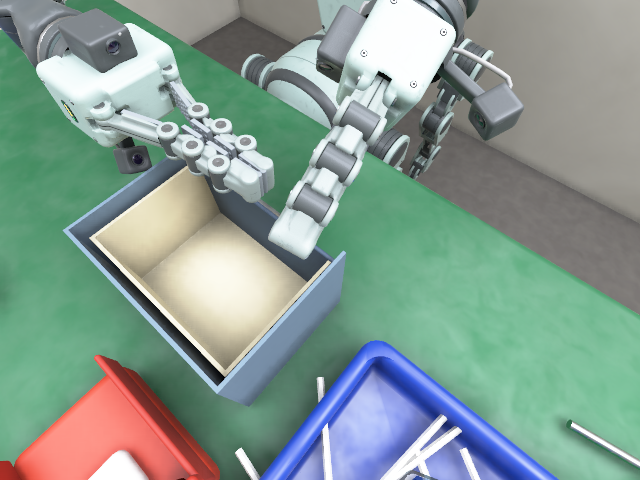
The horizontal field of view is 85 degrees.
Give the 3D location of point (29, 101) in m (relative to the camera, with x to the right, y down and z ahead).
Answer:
(-0.429, -0.205, 0.515)

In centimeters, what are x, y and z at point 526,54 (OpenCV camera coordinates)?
(70.5, -63.3, 118.9)

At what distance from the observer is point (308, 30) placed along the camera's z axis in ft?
5.774

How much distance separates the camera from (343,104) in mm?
168

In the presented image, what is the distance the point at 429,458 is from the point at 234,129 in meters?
0.440

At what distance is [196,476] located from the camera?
0.750ft

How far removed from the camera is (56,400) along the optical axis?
316 millimetres

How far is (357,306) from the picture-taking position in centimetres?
35.9

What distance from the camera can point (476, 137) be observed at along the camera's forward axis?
5.043 ft

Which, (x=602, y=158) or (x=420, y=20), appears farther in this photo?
(x=602, y=158)

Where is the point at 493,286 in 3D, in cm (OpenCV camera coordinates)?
(18.4, 4.9, 36.9)

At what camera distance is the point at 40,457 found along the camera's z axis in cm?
26.5

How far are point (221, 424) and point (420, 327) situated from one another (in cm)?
20.6

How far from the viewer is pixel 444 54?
206 millimetres

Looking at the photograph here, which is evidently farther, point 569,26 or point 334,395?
point 569,26

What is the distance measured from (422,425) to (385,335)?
0.271 ft

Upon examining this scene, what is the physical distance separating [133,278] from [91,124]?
11.8 centimetres

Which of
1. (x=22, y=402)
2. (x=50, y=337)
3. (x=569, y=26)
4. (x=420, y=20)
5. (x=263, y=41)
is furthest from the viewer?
(x=263, y=41)

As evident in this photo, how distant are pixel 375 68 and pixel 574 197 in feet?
5.034

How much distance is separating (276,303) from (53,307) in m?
0.231

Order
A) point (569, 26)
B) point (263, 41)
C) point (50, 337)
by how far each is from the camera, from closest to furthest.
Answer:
1. point (50, 337)
2. point (569, 26)
3. point (263, 41)

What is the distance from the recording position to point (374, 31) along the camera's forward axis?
0.660 ft

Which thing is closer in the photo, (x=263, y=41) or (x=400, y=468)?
(x=400, y=468)
